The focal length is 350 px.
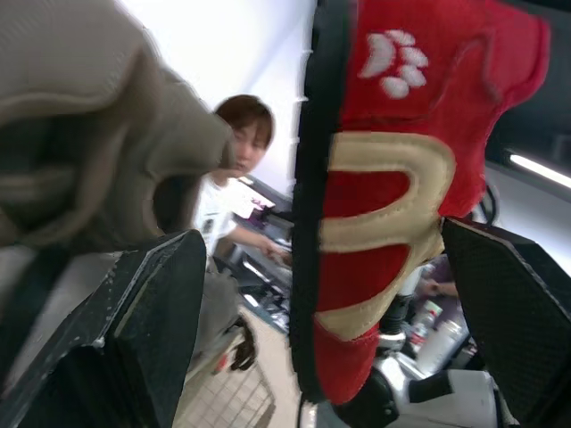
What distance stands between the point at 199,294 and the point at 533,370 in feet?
0.259

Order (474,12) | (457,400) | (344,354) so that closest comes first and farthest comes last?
(474,12) → (344,354) → (457,400)

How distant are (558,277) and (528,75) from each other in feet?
0.207

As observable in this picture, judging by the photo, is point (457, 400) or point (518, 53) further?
point (457, 400)

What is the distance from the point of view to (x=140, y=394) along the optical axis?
0.206 ft

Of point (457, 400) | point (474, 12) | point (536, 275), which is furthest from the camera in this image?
point (457, 400)

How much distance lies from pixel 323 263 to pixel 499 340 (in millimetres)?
51

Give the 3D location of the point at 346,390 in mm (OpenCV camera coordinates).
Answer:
(23, 71, 141)

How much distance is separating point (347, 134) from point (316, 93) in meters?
0.014

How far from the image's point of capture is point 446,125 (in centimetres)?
9.7

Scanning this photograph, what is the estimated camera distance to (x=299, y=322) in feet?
0.409

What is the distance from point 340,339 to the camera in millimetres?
126

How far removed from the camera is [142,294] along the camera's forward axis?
0.209 ft

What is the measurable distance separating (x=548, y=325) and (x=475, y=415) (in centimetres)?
29.5

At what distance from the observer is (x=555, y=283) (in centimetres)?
6.3

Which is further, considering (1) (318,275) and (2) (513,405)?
(1) (318,275)

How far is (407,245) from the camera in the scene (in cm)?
10.7

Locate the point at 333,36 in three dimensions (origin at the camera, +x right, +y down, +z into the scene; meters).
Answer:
(0.011, -0.044, 0.085)

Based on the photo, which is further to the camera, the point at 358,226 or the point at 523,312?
the point at 358,226

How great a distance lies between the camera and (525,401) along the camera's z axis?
0.067 meters

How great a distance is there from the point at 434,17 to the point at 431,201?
49 millimetres

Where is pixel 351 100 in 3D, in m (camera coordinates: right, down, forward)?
(0.016, -0.030, 0.091)

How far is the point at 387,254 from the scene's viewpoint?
0.108 meters
